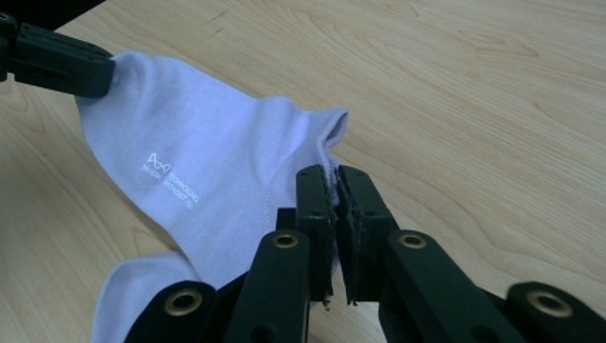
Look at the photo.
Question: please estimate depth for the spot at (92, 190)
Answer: In this image, the depth of the spot at (92, 190) is roughly 0.216 m.

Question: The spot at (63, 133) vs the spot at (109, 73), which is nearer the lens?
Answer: Of the two, the spot at (63, 133) and the spot at (109, 73), the one nearest the camera is the spot at (109, 73).

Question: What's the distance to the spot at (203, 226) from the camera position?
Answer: Along the camera's viewing axis, the spot at (203, 226) is 0.129 m out.

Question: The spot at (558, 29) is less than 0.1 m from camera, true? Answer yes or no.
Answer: No

